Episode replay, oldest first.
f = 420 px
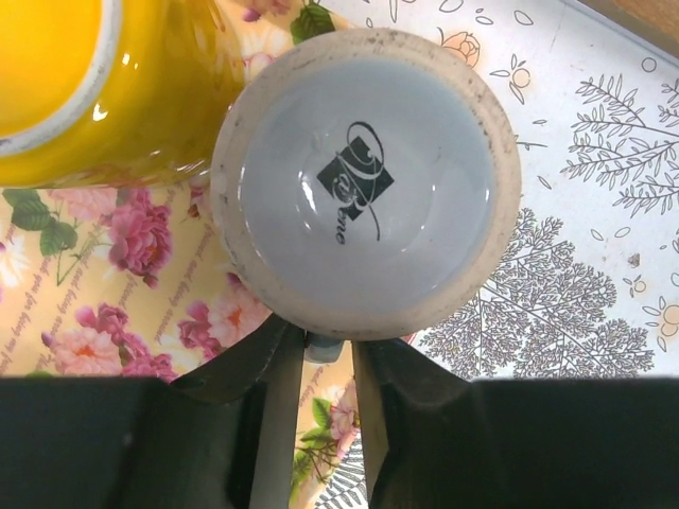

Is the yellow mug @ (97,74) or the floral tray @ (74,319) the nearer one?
the yellow mug
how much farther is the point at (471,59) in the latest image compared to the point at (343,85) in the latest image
0.089 m
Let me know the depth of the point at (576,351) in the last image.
0.205 m
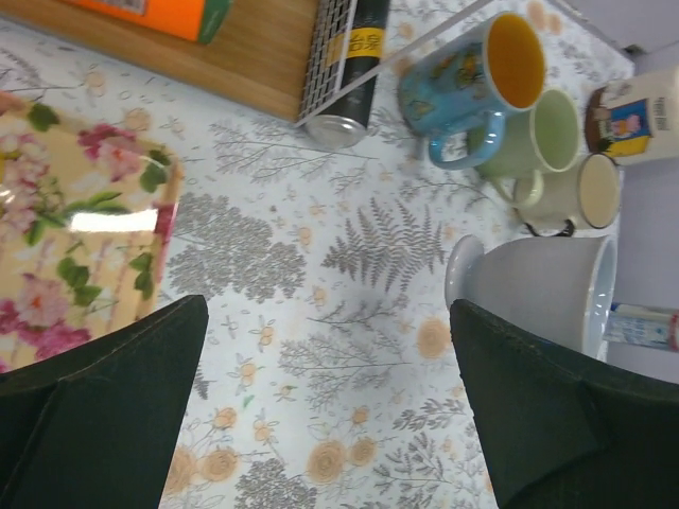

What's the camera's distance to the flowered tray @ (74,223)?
0.293 m
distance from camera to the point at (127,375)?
0.094 m
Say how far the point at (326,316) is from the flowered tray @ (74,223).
0.222 m
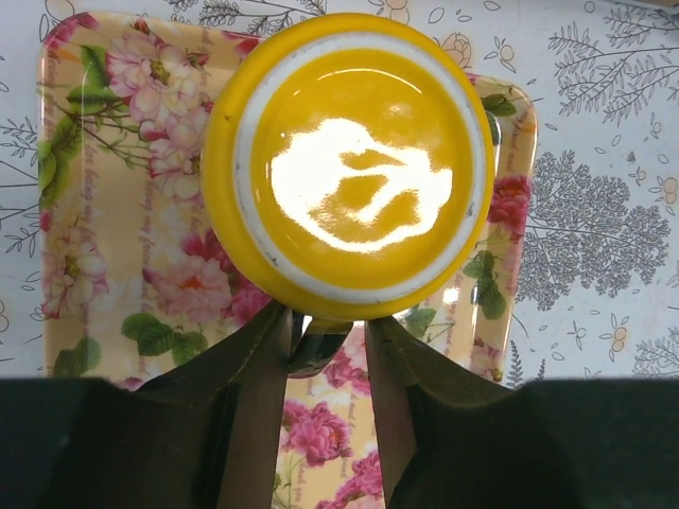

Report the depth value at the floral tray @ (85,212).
0.168 m
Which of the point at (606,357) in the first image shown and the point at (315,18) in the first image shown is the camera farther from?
the point at (606,357) in the first image shown
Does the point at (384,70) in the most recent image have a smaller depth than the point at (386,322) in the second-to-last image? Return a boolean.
true
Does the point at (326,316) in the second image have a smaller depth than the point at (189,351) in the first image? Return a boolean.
false
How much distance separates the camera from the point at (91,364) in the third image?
0.178 m
